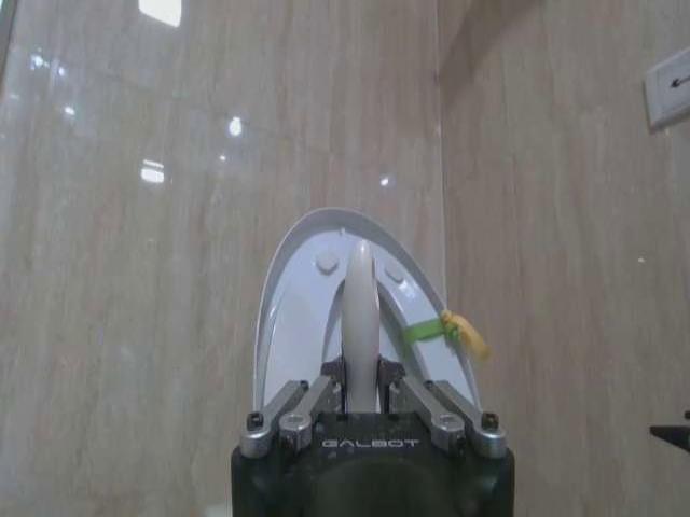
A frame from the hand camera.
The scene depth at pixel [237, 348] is 753 millimeters.
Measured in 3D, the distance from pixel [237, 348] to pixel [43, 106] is 500 millimeters.
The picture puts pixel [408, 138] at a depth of 1137 millimeters.
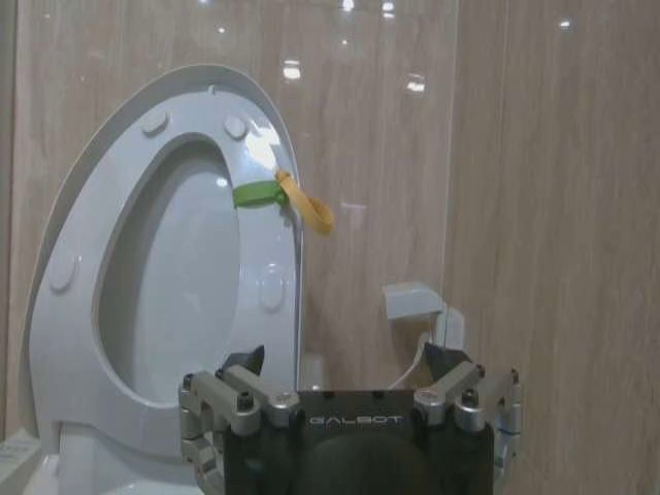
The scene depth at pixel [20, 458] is 431 millimeters.
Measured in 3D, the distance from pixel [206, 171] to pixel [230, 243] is 106 millimeters.
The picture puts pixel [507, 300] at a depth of 501 millimeters.
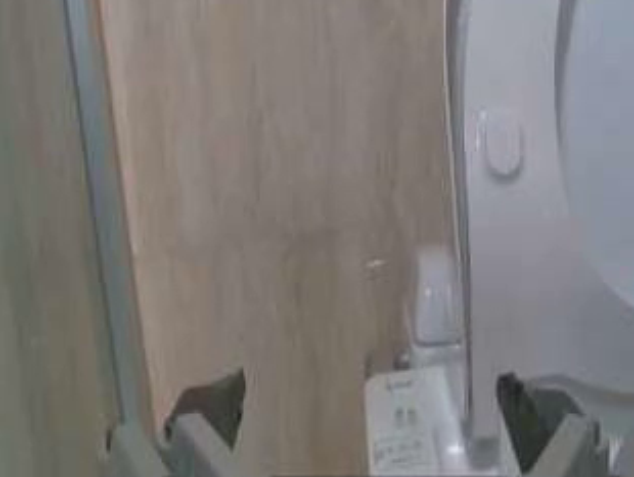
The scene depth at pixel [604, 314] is 545 millimeters.
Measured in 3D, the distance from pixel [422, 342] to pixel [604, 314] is 244 millimeters.
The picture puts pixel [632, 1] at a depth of 592 millimeters.
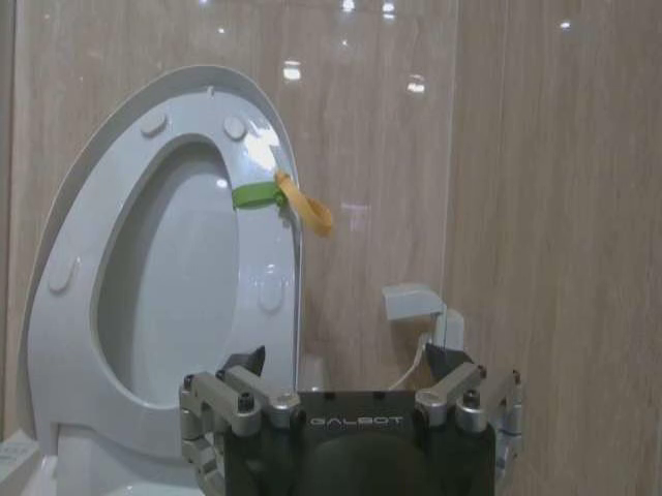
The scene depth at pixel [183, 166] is 549 millimeters.
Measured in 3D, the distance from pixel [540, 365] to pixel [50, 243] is 728 millimeters.
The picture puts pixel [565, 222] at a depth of 388 millimeters.
